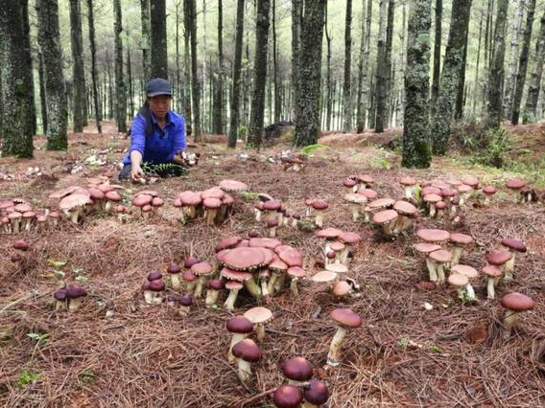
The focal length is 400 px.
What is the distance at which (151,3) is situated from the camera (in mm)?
10562

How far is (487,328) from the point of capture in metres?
2.99

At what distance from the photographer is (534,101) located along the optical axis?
17.5 m

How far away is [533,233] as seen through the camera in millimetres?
4794

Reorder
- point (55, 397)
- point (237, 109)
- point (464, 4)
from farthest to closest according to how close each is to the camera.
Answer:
point (237, 109), point (464, 4), point (55, 397)

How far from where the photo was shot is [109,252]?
440cm

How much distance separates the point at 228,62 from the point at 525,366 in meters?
39.9

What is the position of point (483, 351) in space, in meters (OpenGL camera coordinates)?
(1.49, -1.05, -2.84)

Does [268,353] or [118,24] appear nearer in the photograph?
[268,353]

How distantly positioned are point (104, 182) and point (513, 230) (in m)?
5.75

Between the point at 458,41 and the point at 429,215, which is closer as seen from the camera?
the point at 429,215

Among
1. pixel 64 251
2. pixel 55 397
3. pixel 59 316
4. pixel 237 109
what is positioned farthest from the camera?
pixel 237 109

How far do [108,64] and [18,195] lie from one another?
117ft

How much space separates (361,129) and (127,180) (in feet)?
53.3

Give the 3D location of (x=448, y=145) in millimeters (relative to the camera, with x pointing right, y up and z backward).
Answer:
(6464, 2166, -14766)

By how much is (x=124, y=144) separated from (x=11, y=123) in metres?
6.29

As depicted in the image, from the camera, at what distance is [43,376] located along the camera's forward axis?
2613 mm

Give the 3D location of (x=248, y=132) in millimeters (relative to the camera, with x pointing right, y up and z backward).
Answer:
(-869, 2647, -14926)

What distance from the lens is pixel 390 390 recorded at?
8.34 ft

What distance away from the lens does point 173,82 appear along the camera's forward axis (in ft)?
146

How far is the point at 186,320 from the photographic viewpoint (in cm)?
327

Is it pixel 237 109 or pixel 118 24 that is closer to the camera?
pixel 237 109

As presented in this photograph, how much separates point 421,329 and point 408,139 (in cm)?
633
